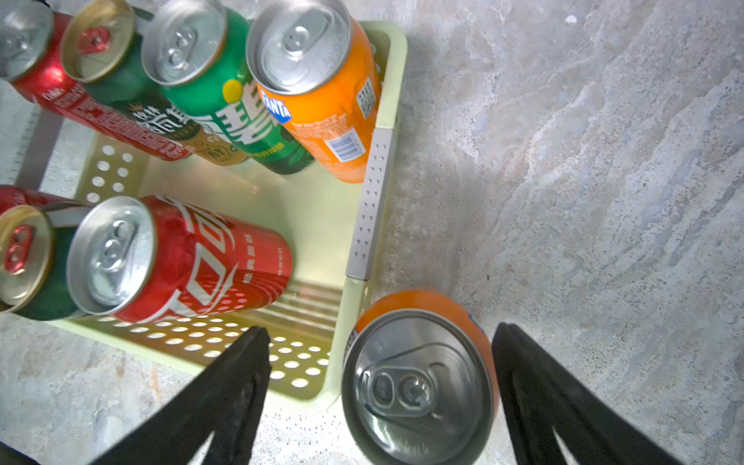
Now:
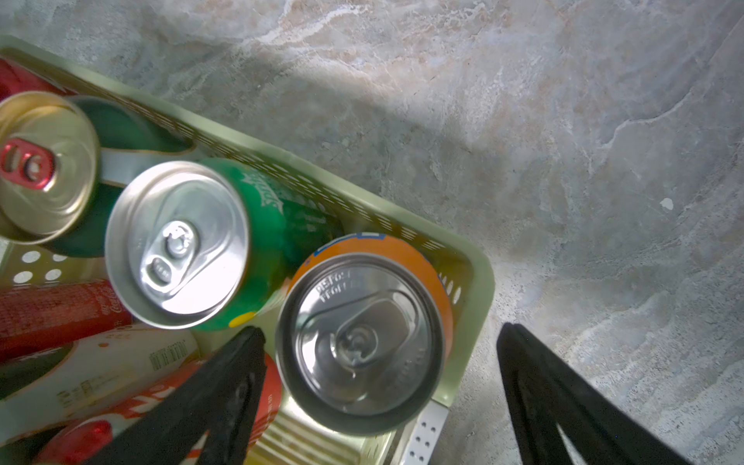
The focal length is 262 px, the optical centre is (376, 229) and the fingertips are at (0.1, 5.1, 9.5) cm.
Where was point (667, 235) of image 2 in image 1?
[579, 40]
